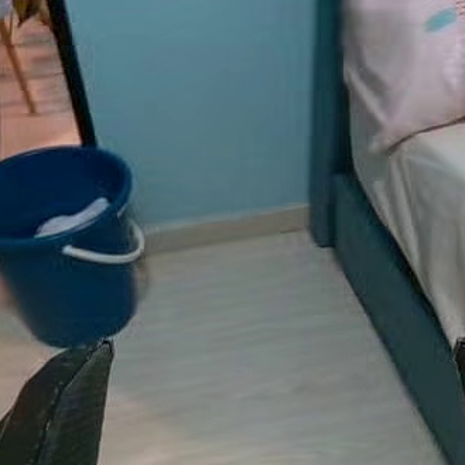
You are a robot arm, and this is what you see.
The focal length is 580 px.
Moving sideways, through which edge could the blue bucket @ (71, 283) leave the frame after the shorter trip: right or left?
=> Left
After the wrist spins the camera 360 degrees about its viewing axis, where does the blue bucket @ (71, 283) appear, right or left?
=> Left
